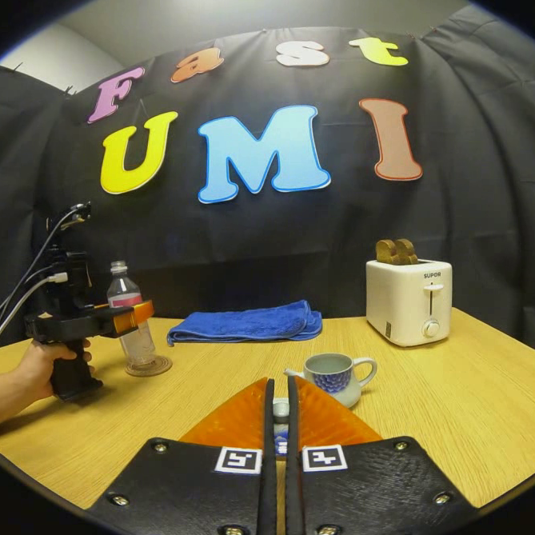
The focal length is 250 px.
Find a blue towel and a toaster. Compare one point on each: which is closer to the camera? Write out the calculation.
Blue towel: at (285, 323), depth ≈ 55.2 cm
Toaster: at (406, 287), depth ≈ 38.8 cm
Comparison: 38.8 < 55.2
Answer: toaster
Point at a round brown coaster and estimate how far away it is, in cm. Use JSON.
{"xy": [157, 367], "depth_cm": 39.2}
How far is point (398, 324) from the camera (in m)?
0.405
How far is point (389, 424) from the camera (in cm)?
21.1
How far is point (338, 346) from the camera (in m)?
0.467
